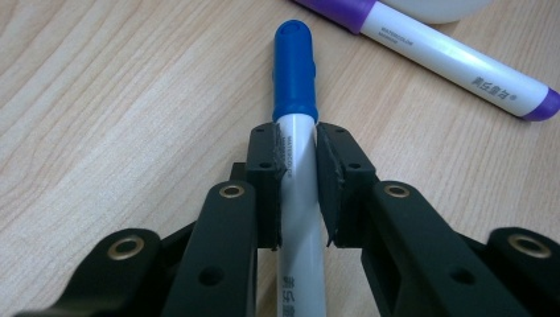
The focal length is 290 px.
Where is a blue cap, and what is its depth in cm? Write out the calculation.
Location: (295, 65)
Edge pixels: (274, 70), (315, 70)
Apparent size = 315 - 274 = 41 px
Physical size ~ 1.5 cm
Distance from the camera = focal length * physical size / apparent size = 290 * 1.5 / 41 = 10.6 cm
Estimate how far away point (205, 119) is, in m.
0.117
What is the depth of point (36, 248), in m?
0.096
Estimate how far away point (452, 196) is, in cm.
11.5
